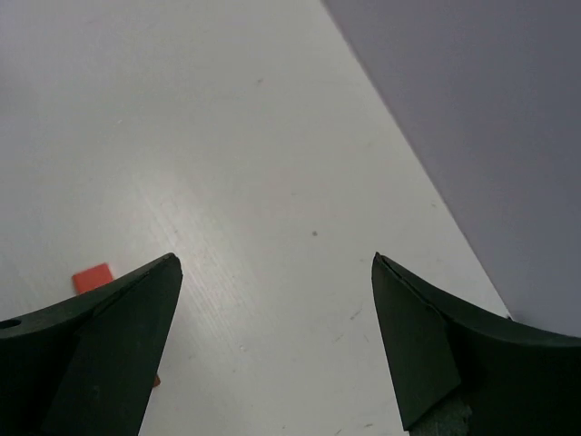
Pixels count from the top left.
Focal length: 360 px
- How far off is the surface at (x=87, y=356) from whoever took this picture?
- Approx. 81 millimeters
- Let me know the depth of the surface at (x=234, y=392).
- Approx. 365 millimeters
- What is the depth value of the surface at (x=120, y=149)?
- Approx. 371 millimeters
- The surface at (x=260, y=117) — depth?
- Approx. 442 millimeters
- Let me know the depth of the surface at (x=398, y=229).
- Approx. 489 millimeters
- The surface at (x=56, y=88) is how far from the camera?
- Approx. 360 millimeters
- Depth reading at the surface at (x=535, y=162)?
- Approx. 413 millimeters
